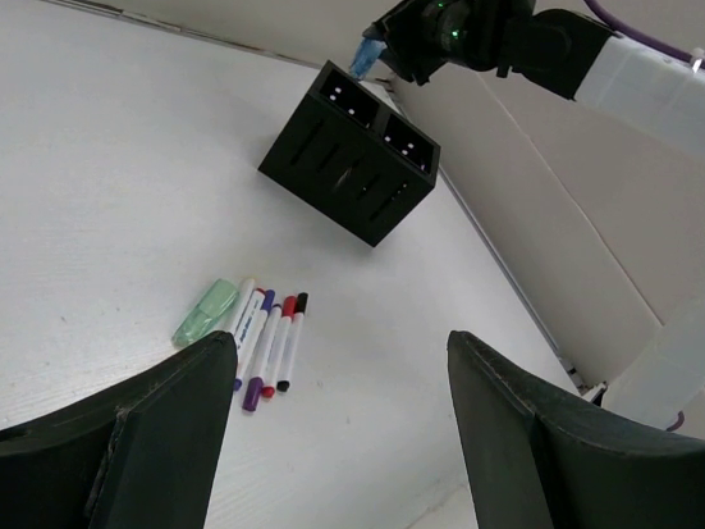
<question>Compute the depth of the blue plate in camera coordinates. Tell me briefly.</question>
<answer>I don't see a blue plate.</answer>
<question>Locate a green highlighter with one point.</question>
<answer>(205, 311)</answer>
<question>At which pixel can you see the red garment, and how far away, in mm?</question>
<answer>I can't see the red garment here.</answer>
